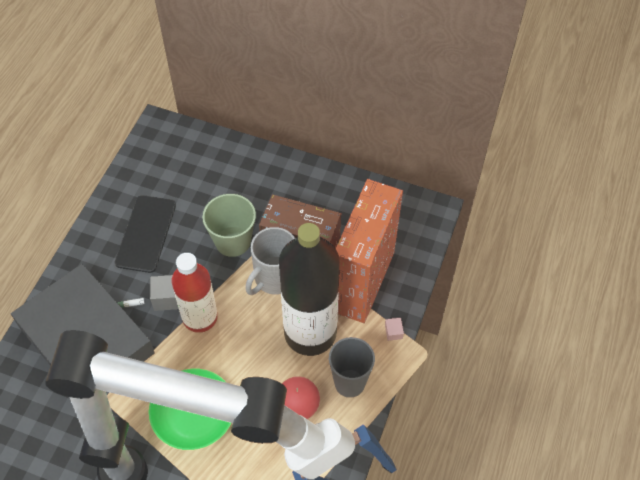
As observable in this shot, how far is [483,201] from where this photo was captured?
2.569 metres

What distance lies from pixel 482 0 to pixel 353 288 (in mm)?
489

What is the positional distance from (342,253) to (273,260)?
0.240m

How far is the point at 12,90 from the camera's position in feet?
9.134

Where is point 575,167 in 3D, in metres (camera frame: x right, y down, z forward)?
(0.753, -0.214, 2.633)

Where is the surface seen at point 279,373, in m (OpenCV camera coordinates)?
(-0.066, 0.216, 1.447)

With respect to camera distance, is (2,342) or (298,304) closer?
(298,304)

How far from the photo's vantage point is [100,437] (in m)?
1.157

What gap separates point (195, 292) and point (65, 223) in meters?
1.274

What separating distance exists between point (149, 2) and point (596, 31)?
4.854ft

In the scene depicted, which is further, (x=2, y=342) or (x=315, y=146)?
(x=315, y=146)

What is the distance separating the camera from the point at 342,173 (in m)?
1.658

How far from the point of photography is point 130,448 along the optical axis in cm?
134.6

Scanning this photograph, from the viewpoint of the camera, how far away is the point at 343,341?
1373 millimetres

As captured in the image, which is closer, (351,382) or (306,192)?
(351,382)

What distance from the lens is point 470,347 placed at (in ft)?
7.637

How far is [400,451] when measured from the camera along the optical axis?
2.182 meters
